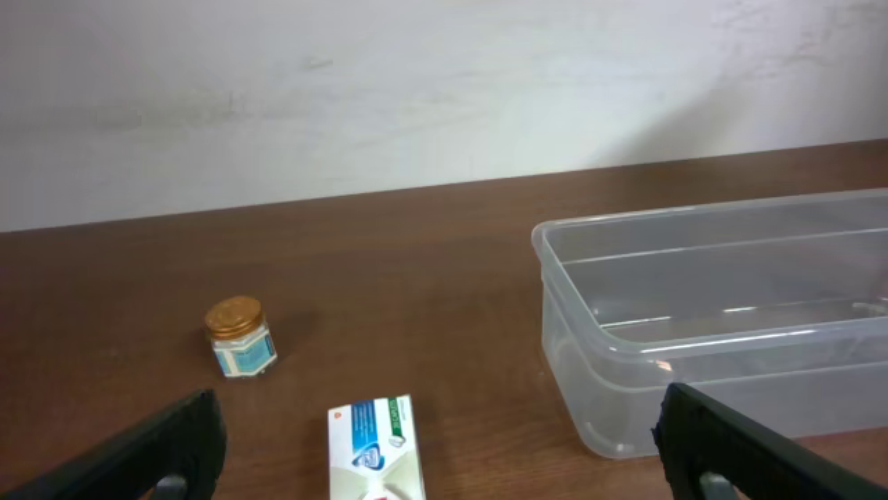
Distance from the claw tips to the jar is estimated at 27 centimeters.
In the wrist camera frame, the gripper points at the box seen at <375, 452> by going down.
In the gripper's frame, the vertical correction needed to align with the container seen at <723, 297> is 11 centimeters down.
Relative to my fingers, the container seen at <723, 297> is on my right.
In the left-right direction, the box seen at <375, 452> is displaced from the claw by 4 centimeters to the left.
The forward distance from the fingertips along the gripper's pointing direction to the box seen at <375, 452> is 10 centimeters.
